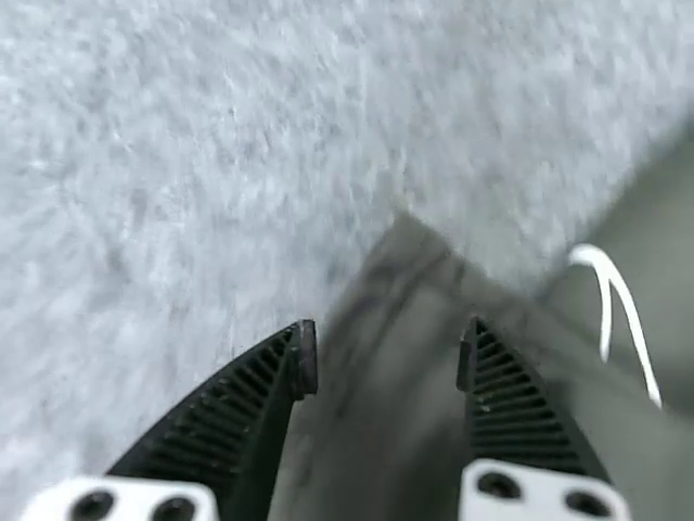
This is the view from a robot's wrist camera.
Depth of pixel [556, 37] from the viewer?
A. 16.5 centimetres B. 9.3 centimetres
A
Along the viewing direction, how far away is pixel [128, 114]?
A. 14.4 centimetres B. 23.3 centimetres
A
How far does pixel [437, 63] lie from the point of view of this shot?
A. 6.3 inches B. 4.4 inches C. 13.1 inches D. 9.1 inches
A
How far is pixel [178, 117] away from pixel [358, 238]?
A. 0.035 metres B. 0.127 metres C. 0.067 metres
C
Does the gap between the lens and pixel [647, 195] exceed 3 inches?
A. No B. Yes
B
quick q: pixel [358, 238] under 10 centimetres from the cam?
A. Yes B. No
B
